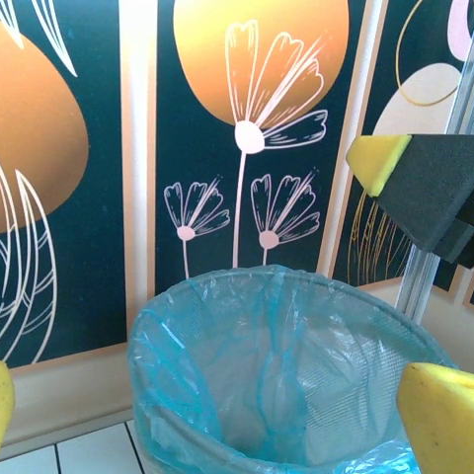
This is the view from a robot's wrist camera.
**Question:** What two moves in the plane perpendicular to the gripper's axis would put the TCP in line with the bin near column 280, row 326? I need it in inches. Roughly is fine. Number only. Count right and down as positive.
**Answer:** (4, 9)

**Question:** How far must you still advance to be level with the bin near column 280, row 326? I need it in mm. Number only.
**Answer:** 288

